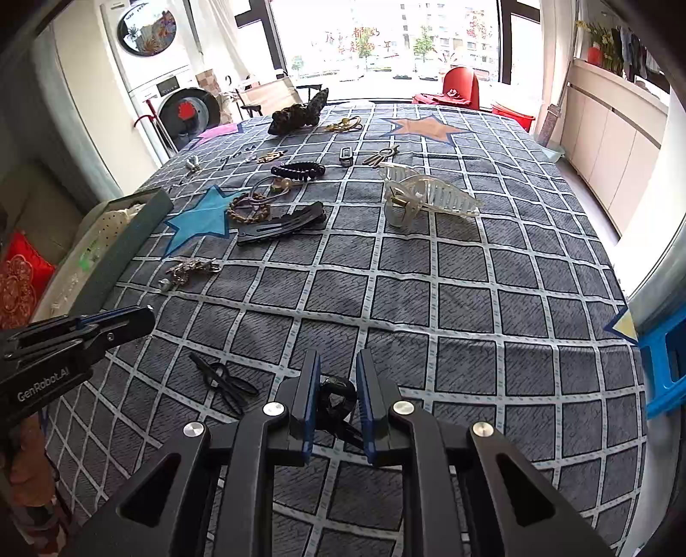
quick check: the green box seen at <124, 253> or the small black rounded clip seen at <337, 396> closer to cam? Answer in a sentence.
In the depth comparison of the green box seen at <124, 253> and the small black rounded clip seen at <337, 396>, the closer one is the small black rounded clip.

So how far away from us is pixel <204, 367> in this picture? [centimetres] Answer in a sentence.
Along the camera's viewing axis, pixel <204, 367> is 15.3 centimetres out.

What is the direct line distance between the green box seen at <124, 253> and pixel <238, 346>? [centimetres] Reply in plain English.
Straight-line distance, the green box seen at <124, 253> to pixel <238, 346>: 22.3 centimetres.

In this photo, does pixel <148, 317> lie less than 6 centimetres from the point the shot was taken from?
No.

